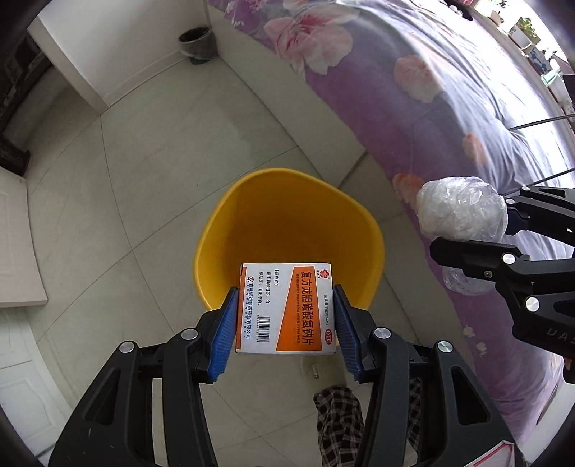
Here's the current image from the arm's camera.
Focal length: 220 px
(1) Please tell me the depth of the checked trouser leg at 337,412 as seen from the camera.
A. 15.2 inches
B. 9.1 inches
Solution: A.
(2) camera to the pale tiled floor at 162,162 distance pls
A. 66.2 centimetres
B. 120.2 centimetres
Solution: A.
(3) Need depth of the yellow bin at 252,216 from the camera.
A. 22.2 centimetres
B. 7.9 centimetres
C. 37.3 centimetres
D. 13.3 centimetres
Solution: C.
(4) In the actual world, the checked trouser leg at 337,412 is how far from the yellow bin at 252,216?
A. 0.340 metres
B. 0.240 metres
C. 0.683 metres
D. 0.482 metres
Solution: D.
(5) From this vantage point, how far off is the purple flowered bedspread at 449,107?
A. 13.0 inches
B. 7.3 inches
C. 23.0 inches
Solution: B.
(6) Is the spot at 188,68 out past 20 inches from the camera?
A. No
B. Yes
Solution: B.
